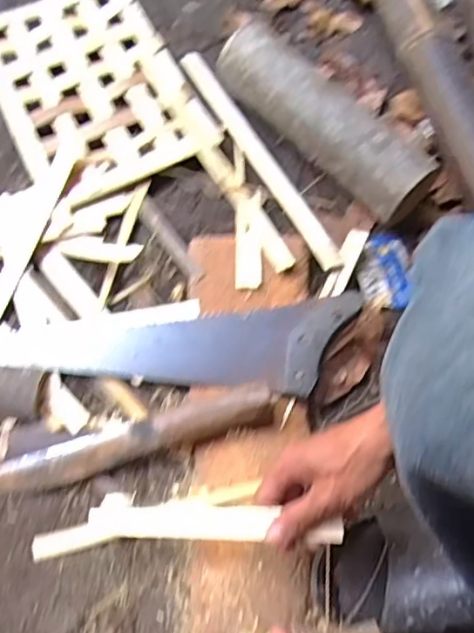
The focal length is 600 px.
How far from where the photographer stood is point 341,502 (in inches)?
17.54

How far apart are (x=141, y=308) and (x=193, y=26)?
17.73 inches

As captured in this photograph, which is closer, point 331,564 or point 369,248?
point 331,564

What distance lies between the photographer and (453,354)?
0.615ft

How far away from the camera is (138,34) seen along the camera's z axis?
0.811 metres

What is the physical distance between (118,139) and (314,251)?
278 mm

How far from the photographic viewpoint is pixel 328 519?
0.460 m

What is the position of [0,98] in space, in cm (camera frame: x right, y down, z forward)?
(-30.5, -27.9, 77.2)

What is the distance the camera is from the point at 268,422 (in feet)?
1.913

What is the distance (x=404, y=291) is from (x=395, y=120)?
0.818ft

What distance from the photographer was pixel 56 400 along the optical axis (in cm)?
61.7

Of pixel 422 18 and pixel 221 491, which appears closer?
pixel 221 491

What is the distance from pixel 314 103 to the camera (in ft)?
2.310

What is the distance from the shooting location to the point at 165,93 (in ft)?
2.524

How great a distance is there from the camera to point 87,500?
22.68 inches

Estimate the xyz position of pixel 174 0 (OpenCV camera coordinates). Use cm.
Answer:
(-9.1, -45.3, 88.8)

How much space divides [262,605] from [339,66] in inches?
26.52

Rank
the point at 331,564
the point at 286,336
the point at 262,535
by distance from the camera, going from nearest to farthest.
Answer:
the point at 262,535, the point at 331,564, the point at 286,336

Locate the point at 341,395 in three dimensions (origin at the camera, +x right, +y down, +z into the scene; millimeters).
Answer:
(110, 84, 630)

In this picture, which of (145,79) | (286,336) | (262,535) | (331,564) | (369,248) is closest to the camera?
(262,535)

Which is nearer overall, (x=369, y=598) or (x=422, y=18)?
(x=369, y=598)

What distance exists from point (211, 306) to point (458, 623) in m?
0.369

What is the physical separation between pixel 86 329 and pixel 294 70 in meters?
0.380
